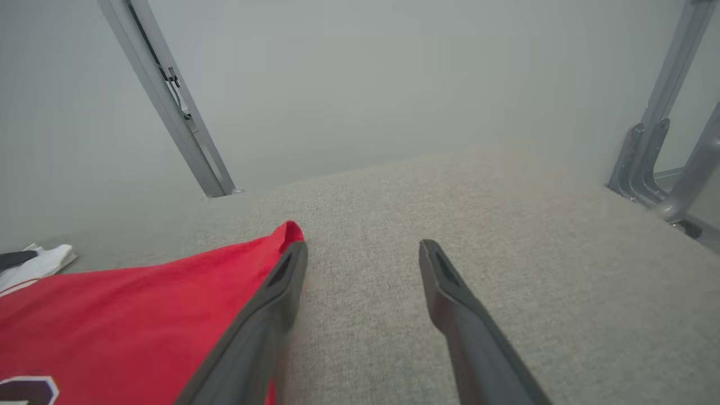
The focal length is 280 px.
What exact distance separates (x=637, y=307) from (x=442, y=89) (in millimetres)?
526

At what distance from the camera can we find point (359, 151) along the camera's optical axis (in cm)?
63.1

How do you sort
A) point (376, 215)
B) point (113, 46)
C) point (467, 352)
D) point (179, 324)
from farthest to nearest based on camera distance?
point (113, 46), point (376, 215), point (179, 324), point (467, 352)

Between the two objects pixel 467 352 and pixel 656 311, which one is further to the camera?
pixel 656 311

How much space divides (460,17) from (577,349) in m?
0.570

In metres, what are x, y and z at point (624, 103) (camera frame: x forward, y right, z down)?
(0.602, 0.603, -0.279)

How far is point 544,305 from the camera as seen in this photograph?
0.161 m

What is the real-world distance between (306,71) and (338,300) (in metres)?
0.497

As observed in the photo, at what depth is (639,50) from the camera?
535mm

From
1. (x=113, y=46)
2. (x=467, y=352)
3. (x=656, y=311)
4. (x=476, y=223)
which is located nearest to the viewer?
(x=467, y=352)

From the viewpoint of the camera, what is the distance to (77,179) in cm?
59.4

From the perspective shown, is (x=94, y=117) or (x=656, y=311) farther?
(x=94, y=117)

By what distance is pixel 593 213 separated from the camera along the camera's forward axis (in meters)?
0.223

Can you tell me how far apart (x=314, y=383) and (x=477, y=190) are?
0.221 metres

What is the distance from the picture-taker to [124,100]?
518mm

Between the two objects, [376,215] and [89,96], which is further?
[89,96]

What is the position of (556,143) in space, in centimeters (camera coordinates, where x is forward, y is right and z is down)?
(65.4, 47.3, -19.7)

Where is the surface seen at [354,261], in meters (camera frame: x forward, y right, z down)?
(0.207, -0.004, 0.027)

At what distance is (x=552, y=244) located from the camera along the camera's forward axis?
7.86 inches

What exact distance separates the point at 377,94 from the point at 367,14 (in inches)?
5.34

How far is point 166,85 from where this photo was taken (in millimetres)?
521

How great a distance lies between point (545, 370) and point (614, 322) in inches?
2.14

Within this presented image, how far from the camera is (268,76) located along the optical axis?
528 mm
